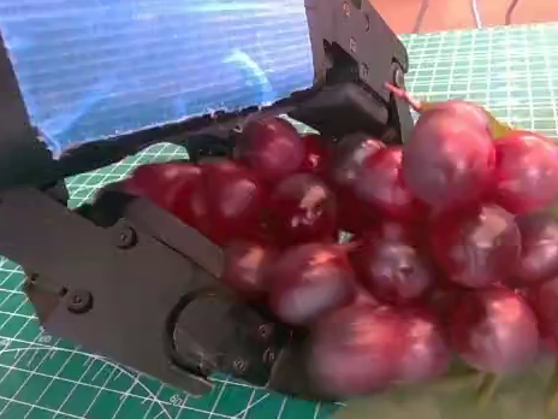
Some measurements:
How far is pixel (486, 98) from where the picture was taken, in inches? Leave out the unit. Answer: 9.0
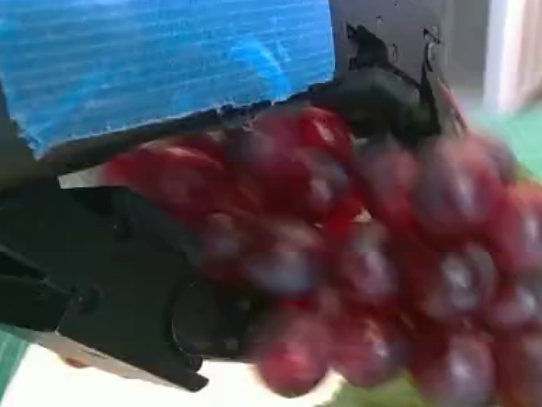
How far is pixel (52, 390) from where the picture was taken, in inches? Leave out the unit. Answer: 8.3
